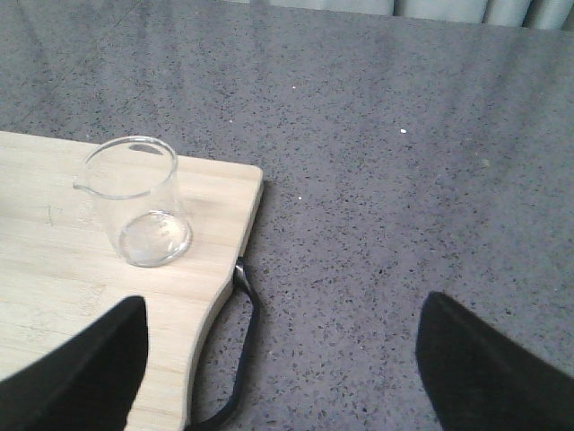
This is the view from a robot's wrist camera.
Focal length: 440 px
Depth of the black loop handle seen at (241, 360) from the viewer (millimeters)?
Close to 225 millimeters.
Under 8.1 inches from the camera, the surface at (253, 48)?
no
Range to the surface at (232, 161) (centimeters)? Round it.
Around 35 centimeters.
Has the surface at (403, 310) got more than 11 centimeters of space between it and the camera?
yes
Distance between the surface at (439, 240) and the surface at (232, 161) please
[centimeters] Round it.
I get 17 centimeters.
